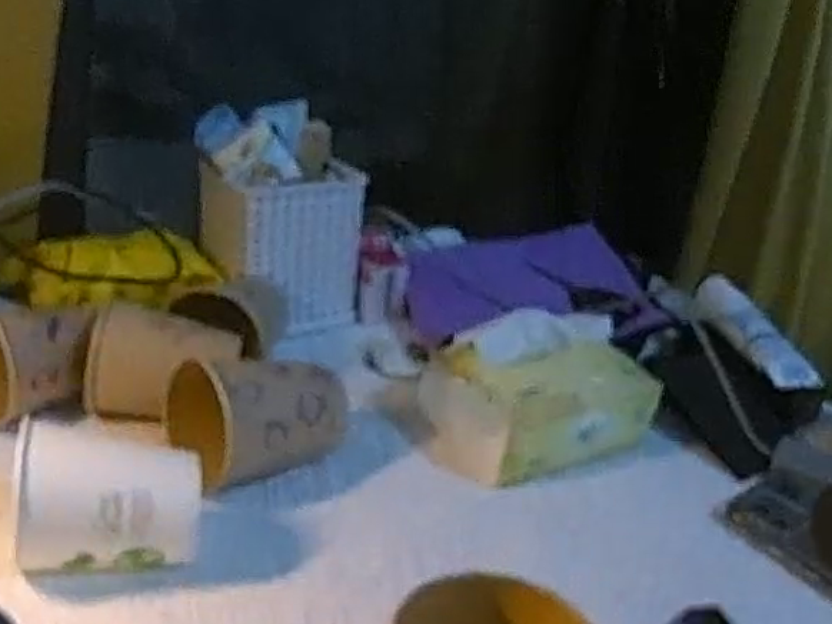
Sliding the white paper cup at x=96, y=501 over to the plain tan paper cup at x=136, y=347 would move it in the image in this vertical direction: up.
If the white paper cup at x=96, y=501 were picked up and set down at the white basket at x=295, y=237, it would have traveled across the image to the right.
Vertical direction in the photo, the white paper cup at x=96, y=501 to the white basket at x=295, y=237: up.
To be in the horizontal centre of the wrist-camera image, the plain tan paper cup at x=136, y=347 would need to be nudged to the right.
